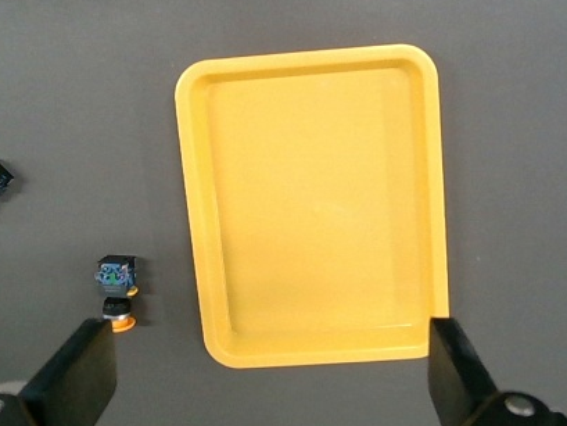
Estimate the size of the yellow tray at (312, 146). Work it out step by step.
True size ≈ 33.2 cm
Edge pixels: (303, 53), (327, 363)
Size in the image = √((327 - 303)² + (363 - 53)²) = 311 px
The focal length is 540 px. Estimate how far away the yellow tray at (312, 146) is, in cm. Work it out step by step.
Distance = focal length · true size / size in the image = 540 · 33.2 / 311 = 57.6 cm
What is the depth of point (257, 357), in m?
0.585
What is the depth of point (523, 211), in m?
0.577
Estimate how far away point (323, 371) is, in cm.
61.5
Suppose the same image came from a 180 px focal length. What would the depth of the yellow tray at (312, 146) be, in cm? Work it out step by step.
Distance = focal length · true size / size in the image = 180 · 33.2 / 311 = 19.2 cm
